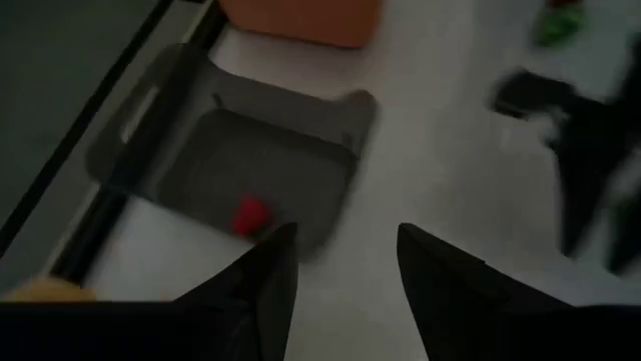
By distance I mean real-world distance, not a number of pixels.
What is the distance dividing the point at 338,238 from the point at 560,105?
0.634ft

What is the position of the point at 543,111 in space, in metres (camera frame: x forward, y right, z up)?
(0.199, 0.136, 0.044)

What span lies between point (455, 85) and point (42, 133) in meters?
1.795

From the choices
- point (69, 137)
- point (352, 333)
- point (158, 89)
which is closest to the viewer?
point (352, 333)

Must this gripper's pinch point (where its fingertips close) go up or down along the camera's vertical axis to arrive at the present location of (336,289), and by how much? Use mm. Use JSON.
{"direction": "down", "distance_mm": 73}

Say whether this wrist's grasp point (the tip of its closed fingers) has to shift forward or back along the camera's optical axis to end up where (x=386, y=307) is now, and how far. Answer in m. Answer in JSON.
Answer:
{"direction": "forward", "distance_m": 0.165}

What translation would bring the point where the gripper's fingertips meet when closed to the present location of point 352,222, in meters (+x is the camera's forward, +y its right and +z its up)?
(0.194, 0.017, -0.017)

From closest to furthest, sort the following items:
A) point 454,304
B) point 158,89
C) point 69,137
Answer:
point 454,304
point 158,89
point 69,137

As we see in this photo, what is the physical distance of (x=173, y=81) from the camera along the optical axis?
12.94 inches

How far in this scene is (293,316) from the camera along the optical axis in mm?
274

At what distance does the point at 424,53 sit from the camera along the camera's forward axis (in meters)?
0.368

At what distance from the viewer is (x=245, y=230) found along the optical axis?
11.58 inches

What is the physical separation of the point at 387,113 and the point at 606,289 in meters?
0.247

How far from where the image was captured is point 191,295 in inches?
2.38

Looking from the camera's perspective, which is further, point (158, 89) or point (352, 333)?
point (158, 89)

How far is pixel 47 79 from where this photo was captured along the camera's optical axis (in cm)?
158.0

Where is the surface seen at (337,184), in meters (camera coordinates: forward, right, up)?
(0.317, 0.014, 0.000)

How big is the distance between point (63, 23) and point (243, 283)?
7.702 feet

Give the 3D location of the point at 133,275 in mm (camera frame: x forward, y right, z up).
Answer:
(293, -172, -83)

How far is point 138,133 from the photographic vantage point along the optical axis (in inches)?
11.91

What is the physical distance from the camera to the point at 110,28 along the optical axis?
1.704 metres

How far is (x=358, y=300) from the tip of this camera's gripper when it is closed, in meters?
0.187

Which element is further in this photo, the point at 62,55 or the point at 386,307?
the point at 62,55

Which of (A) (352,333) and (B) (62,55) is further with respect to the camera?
(B) (62,55)

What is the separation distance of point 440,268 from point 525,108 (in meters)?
0.173

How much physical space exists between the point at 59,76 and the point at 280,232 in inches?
80.24

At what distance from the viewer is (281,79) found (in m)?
0.369
